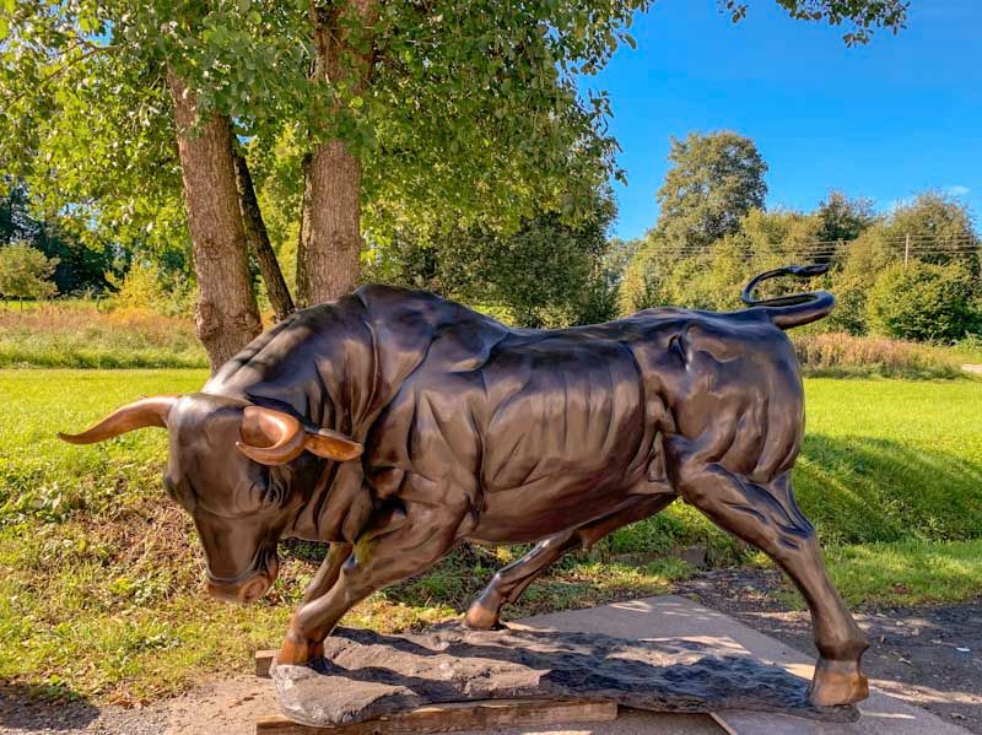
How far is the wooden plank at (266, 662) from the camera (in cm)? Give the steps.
Edge pixels: (265, 649), (265, 678)
Physical span ~ 14.0 cm
Apparent span = 678 - 649 = 29 px
Focal length ~ 690 px
Depth = focal length * physical span / apparent span = 690 * 14.0 / 29 = 333.1 cm
